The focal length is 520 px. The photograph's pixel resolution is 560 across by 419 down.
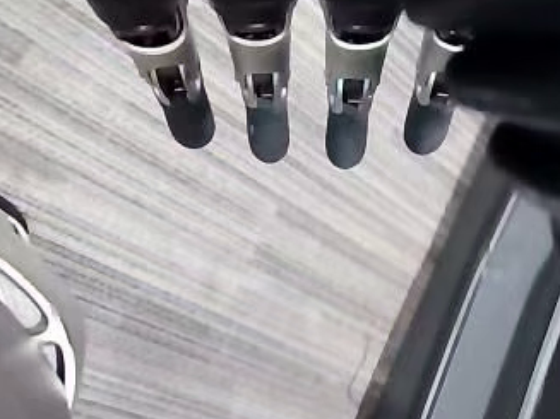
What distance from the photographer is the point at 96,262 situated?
0.589m

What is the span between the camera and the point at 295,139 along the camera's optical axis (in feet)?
2.287

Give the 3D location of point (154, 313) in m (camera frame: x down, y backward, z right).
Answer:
(0.123, -0.616, -0.144)

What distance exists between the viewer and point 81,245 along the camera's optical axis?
581 millimetres

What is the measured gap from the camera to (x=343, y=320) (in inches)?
28.81

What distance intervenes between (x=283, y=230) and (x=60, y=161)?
26.7 cm

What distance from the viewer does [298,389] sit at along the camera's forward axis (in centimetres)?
69.9

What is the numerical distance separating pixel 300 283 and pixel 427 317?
19.8 centimetres

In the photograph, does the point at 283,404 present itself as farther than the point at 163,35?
Yes

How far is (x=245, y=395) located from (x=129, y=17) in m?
0.621

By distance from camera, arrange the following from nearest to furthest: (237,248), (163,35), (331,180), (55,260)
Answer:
1. (163,35)
2. (55,260)
3. (237,248)
4. (331,180)

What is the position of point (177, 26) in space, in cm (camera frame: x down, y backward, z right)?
(-3.9, -12.2, -2.2)

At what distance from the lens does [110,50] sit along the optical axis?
0.597 metres

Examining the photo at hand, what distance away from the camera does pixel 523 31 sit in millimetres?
62

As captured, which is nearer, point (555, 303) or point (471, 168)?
point (555, 303)

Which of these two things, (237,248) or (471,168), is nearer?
(237,248)

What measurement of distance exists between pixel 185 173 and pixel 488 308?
429 mm

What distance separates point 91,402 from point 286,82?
54.2cm

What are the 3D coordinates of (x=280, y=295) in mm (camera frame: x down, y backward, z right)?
(113, -687, 1)

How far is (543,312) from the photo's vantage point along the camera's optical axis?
0.724m

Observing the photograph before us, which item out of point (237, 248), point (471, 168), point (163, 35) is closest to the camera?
point (163, 35)

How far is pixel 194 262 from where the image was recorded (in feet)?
2.085

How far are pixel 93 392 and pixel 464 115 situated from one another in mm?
662
